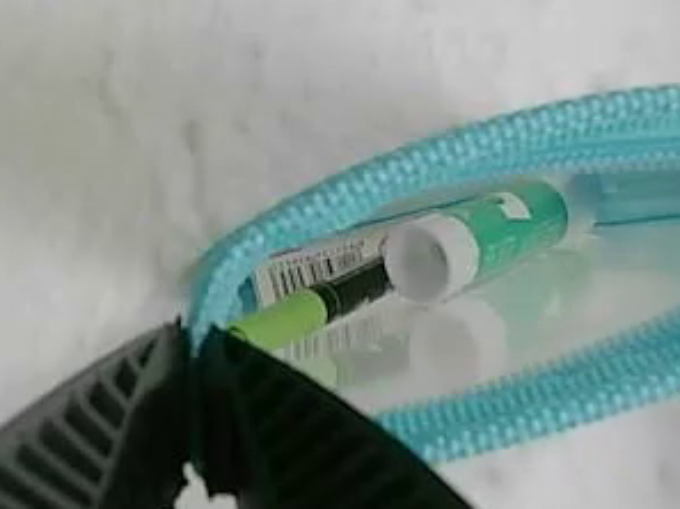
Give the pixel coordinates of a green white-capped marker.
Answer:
(486, 237)

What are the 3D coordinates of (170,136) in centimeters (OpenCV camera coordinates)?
(-5.4, -3.8, 32.7)

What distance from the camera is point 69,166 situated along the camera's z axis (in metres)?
0.324

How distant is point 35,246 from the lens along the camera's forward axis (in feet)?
1.052

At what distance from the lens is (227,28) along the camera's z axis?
33.2 cm

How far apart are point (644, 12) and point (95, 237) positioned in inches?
7.55

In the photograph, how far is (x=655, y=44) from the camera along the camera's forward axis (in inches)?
13.39

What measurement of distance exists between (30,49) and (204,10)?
0.059 m

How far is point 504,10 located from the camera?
33.9 cm

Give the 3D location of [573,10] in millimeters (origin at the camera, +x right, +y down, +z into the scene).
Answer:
(76, -80, 340)

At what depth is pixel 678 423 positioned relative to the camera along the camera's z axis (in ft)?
1.054

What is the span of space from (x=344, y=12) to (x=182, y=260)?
97mm

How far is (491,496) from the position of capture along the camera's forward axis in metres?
0.315

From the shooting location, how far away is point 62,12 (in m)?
0.330

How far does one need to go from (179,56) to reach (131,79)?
0.057 ft
